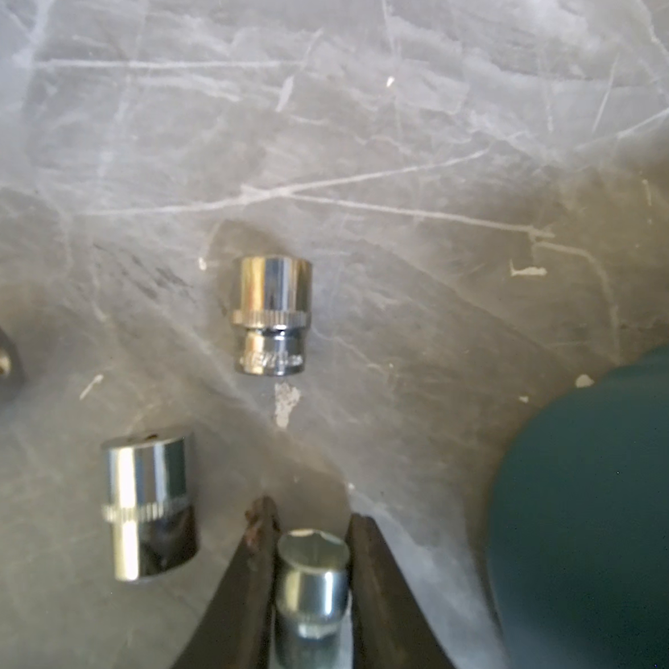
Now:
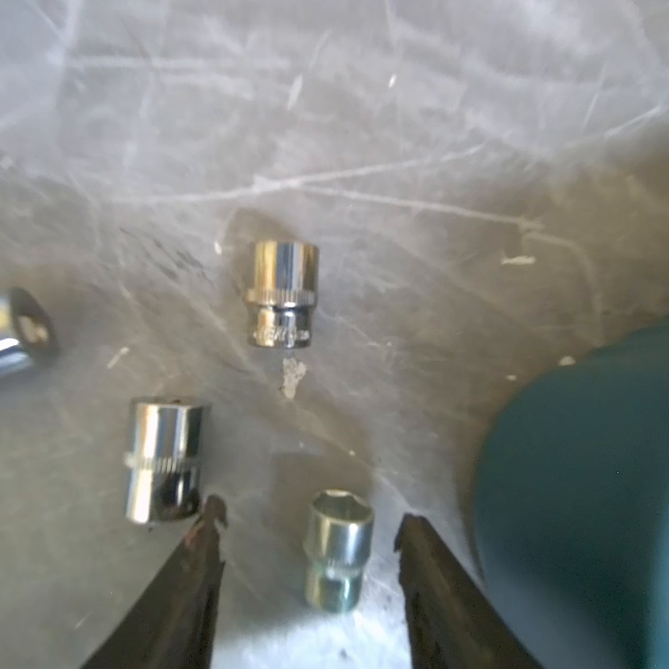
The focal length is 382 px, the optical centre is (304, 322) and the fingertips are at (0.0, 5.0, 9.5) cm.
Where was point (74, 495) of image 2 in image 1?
[42, 542]
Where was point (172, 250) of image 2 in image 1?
[152, 267]
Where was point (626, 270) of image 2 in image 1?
[643, 280]
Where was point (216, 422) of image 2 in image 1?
[202, 456]
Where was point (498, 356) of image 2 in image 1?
[508, 376]
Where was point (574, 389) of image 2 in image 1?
[592, 413]
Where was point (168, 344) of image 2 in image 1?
[147, 370]
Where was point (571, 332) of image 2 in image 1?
[587, 348]
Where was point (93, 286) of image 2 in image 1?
[63, 308]
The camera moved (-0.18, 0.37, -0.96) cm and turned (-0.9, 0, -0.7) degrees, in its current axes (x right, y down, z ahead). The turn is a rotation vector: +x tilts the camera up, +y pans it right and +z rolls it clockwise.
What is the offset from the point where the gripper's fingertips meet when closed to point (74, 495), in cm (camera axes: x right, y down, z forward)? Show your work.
In image 1: (42, 542)
Lens distortion: small
Corrected for the turn = (42, 542) rotated by (0.9, 0, 0.7) degrees = (42, 531)
Parallax in y = 531 - 495 = 36 px
Pixels from centre = 531 - 322 = 209 px
Depth = (focal length * move down - pixels from centre * move ahead) / parallax = (382 * 0.37 - 209 * (-0.96)) / 36 = (141.34 - (-200.64)) / 36 = 341.98 / 36 = 9.5 cm
Right of the camera ~ -5.7 cm
Down from the camera ~ 4.0 cm
From the fingertips = (right, down, depth) - fingertips = (-5.7, 4.0, 9.5) - (0.0, 5.0, 9.5) = (-5.7, -1.0, 0.0) cm
Between the fingers? no
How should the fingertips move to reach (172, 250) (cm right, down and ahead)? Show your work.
In image 1: (152, 267)
Lens distortion: small
Corrected for the turn = (152, 267) rotated by (0.9, 0, 0.7) degrees = (152, 259)
Parallax in x = 152 - 172 = -20 px
Pixels from centre = 152 - 304 = -152 px
Depth = (focal length * move right - pixels from centre * move ahead) / parallax = (382 * (-0.18) - (-152) * (-0.96)) / (-20) = (-68.76 - 145.92) / (-20) = -214.68 / (-20) = 10.7 cm
Right of the camera = (x - centre x) * depth / focal length = (172 - 304) * 10.7 / 382 = -3.7 cm
Down from the camera = (y - centre y) * depth / focal length = (250 - 322) * 10.7 / 382 = -2.0 cm
From the fingertips = (right, down, depth) - fingertips = (-3.7, -2.0, 10.7) - (0.0, 5.0, 9.5) = (-3.7, -7.0, 1.2) cm
Between the fingers? no
